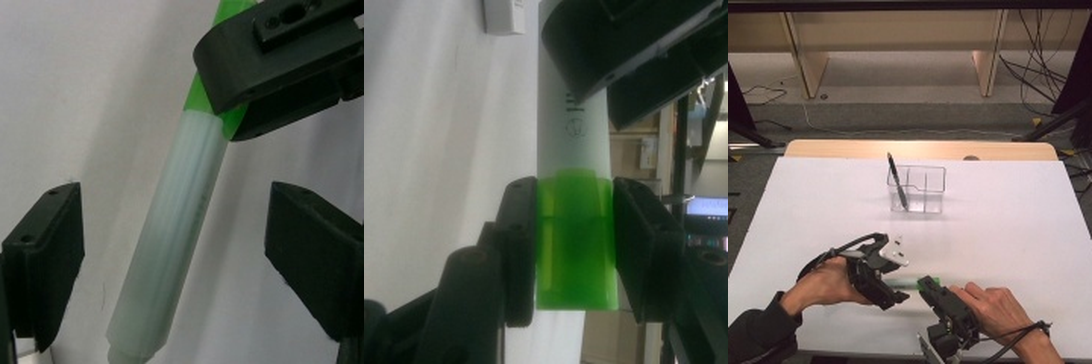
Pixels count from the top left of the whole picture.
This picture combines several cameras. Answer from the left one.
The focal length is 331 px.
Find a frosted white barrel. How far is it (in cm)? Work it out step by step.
Location: (184, 197)
Endpoints: (141, 232), (193, 249)
Span in pixels = √((193 - 141)² + (249 - 232)²) = 55 px
Physical span ≈ 1.7 cm
Distance = focal length · physical span / span in pixels = 331 · 1.7 / 55 = 10.2 cm
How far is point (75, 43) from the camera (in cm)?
21.3
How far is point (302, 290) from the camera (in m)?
0.083
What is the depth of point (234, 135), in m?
0.116
